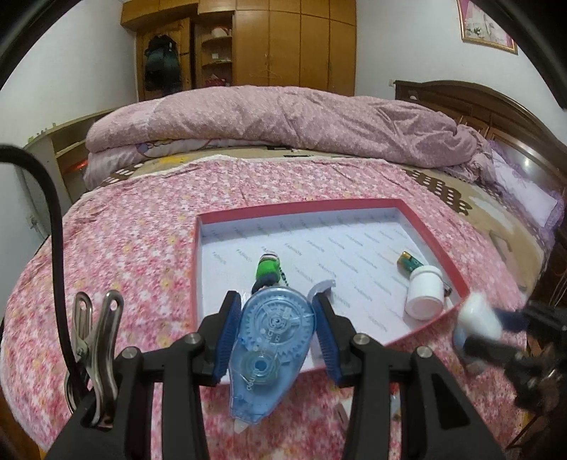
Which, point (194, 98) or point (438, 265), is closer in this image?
point (438, 265)

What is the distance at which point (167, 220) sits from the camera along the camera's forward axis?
279 mm

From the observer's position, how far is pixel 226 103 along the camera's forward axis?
574 mm

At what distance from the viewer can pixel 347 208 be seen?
26.9 cm

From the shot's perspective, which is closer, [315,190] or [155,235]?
[155,235]

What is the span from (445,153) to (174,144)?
942 mm

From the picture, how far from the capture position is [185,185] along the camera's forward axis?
0.361m

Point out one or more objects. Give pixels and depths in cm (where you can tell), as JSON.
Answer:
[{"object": "bed", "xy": [141, 247], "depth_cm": 23.0}, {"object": "wooden wardrobe", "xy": [283, 42]}, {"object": "rumpled quilt", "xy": [283, 124], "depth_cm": 59.5}, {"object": "dark headboard", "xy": [478, 103]}]

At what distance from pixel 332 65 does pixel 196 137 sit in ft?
8.698

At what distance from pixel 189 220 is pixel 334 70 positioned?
3003mm

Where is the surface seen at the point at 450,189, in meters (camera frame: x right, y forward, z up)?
(0.530, 0.483, 0.158)

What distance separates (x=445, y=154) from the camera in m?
0.569

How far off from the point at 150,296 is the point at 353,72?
326.5 centimetres

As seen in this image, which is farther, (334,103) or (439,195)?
(334,103)

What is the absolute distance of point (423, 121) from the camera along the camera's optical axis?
0.548m

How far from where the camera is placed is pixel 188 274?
0.669ft

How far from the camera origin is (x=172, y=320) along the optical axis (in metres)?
0.169

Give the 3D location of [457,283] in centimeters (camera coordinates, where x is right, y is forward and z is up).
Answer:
(21.5, 18.5, -4.9)
